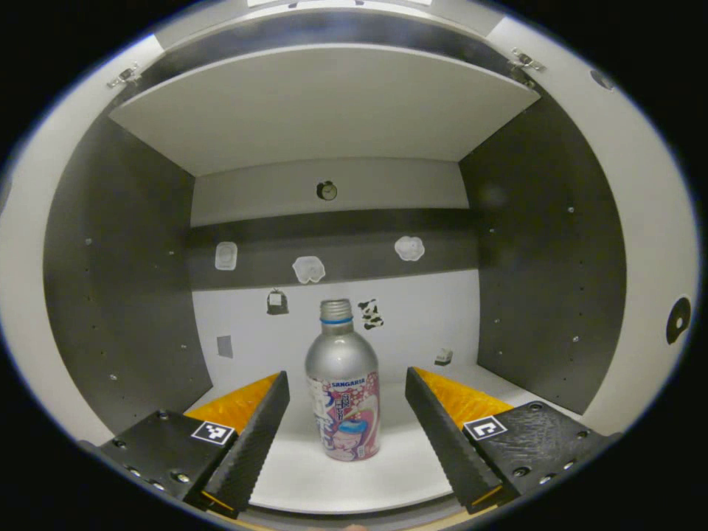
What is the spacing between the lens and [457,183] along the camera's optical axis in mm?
357

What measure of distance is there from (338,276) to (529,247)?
259 mm

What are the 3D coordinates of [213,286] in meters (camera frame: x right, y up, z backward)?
(-0.207, -0.034, -0.303)

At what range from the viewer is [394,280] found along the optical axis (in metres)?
0.336

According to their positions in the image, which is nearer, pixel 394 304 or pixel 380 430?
pixel 380 430

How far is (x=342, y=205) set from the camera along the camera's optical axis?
13.07 inches

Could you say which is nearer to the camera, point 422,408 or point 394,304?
point 422,408

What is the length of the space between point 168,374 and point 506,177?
53.1 centimetres

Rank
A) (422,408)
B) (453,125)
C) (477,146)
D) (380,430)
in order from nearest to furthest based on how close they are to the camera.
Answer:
(422,408) < (380,430) < (453,125) < (477,146)

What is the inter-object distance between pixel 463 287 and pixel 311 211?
0.888ft

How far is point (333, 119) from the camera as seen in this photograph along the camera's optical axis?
0.238 meters

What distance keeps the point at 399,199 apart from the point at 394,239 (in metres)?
0.072

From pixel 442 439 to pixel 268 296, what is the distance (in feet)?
0.959

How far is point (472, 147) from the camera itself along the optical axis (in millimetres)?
303

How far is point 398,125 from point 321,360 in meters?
0.313

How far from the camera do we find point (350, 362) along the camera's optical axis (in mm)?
150

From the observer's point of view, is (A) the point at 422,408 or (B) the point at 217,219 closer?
(A) the point at 422,408

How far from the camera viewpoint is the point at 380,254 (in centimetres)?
33.4

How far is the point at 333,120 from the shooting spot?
9.40 inches

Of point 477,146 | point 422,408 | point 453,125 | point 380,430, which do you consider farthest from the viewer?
point 477,146

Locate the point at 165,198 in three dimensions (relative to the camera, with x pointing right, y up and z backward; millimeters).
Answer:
(-257, 107, -234)

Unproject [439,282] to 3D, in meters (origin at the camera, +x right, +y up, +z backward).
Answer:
(0.131, -0.028, -0.345)

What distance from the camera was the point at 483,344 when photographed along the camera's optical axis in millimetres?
338
